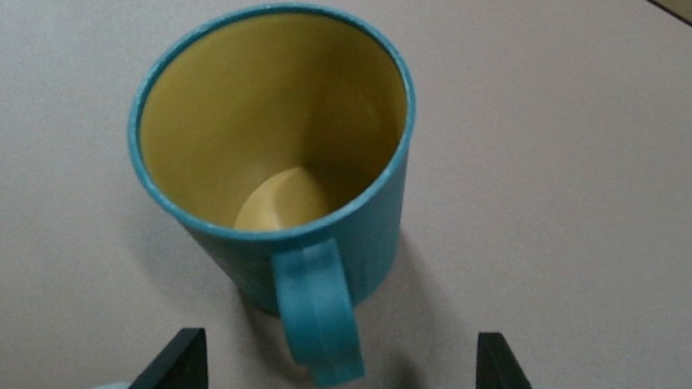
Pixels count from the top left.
Give the end-effector-frame move to the cup, all three parts. Report lengths in millimeters. Answer: left: 32, up: 80 and forward: 47
